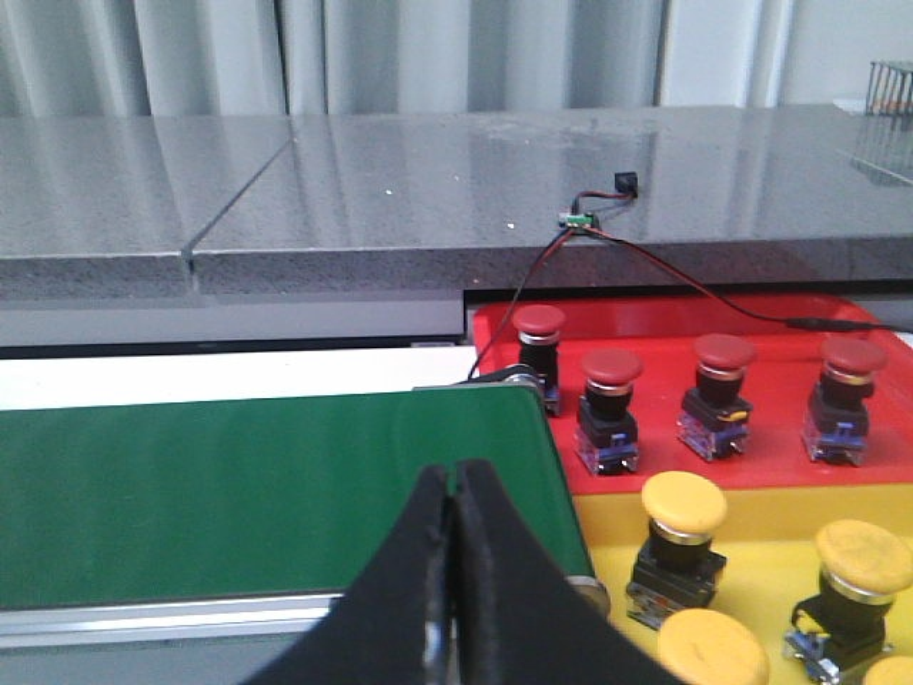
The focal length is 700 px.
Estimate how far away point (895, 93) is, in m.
1.074
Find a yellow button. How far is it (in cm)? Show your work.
Pixel: (705, 648)
Edge pixels: (658, 647), (761, 647)
Span in the image = 761 - 658 = 103 px
True span ~ 3.6 cm
Distance = focal length * true span / span in the image = 700 * 3.6 / 103 = 24.5 cm
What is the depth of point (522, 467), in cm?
35.7
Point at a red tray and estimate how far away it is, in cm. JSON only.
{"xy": [658, 327], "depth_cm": 61.4}
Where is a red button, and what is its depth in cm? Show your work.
Pixel: (721, 350)
Edge pixels: (696, 352), (755, 352)
Span in the image = 755 - 696 = 59 px
True span ~ 3.5 cm
Distance = focal length * true span / span in the image = 700 * 3.5 / 59 = 41.5 cm
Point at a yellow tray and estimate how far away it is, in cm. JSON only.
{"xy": [772, 524], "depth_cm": 40.0}
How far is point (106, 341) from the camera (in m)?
0.626
